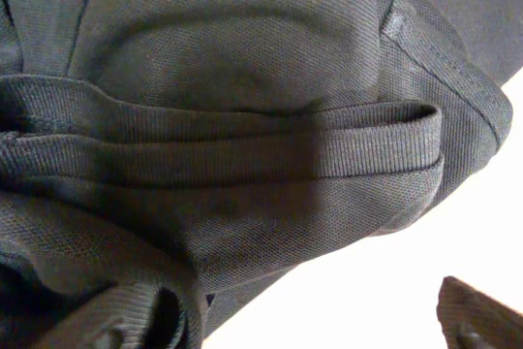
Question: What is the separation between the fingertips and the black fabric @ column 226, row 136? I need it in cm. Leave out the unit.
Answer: 4.9

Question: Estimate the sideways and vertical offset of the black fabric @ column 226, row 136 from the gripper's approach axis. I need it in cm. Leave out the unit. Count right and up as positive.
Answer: -1.9, 4.1

